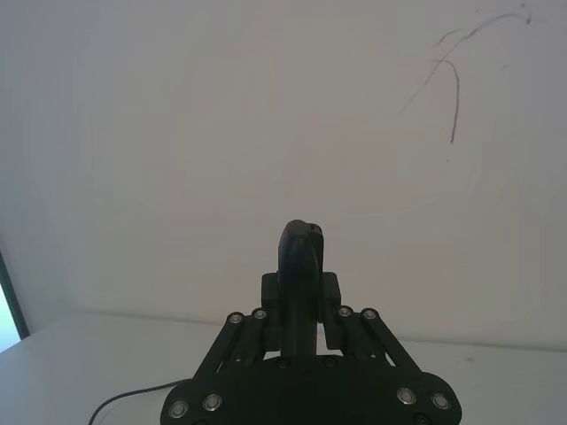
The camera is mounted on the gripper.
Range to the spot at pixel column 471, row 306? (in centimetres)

About 50.8 centimetres

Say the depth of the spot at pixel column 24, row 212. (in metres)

About 0.750 metres

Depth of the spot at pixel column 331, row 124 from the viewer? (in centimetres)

About 49.7 centimetres

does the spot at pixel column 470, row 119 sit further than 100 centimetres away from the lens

No

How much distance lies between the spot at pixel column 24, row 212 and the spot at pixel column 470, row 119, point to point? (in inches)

About 34.1 inches

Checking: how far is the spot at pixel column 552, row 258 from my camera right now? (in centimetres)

About 45.8 centimetres

